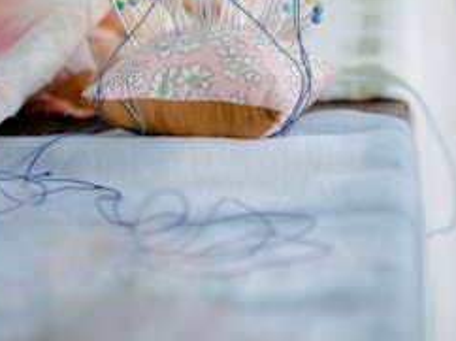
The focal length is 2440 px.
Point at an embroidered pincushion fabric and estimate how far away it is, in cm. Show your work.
Position in the image: (208, 83)
Edge pixels: (85, 93), (330, 74)
Size in the image = sqrt((330 - 85)^2 + (93 - 74)^2) = 246 px
Physical size ≈ 9.4 cm
Depth = focal length * physical size / size in the image = 2440 * 9.4 / 246 = 93.2 cm
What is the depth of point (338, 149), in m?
0.929
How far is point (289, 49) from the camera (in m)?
0.943
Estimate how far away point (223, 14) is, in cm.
96.9
